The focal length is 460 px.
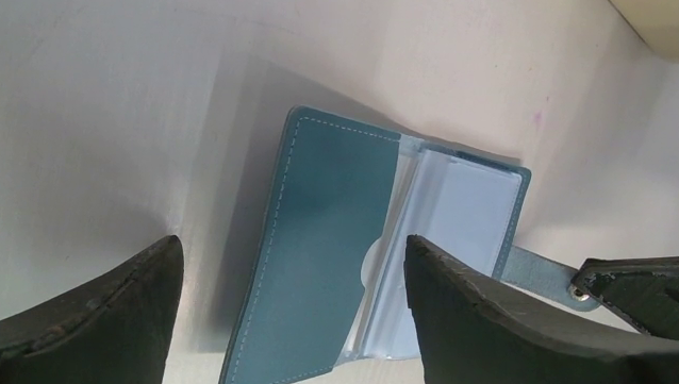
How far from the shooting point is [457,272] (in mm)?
112

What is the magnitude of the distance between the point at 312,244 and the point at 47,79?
9.6cm

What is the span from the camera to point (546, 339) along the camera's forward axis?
0.235 ft

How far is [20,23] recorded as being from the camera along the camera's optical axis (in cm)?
10.8

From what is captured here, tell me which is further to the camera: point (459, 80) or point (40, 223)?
point (459, 80)

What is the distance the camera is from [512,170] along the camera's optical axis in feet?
0.763

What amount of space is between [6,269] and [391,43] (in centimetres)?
15.1

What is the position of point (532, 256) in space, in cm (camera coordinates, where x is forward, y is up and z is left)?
(26.1, -3.6, -10.5)

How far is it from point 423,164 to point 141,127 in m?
0.116

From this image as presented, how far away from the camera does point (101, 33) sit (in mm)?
120

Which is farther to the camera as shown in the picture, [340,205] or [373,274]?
[373,274]

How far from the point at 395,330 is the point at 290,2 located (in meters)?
0.145

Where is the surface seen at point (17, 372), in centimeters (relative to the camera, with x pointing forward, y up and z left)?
(5.8, -2.5, 4.4)

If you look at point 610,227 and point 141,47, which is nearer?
point 141,47

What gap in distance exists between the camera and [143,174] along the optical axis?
0.447ft

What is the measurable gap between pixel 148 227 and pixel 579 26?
0.234 meters

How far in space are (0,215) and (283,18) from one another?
0.104 meters

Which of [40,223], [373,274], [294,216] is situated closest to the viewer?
[40,223]

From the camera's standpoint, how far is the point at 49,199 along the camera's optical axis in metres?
0.123

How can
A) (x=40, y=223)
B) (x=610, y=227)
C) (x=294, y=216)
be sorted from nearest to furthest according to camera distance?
(x=40, y=223), (x=294, y=216), (x=610, y=227)

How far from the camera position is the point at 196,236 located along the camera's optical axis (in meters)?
0.152

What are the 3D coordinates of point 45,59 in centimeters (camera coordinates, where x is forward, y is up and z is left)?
(11.3, 3.5, 7.8)

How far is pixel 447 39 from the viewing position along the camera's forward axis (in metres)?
0.196
